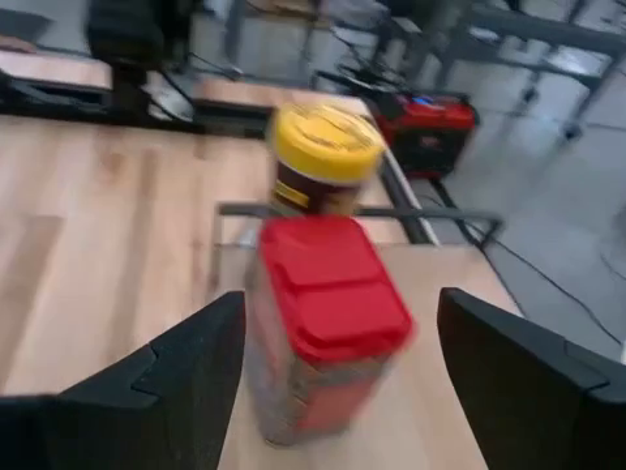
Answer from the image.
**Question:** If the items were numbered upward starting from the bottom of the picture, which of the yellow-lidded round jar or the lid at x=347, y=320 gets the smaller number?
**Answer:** The lid

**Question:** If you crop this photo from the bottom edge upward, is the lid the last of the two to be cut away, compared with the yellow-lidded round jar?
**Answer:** No

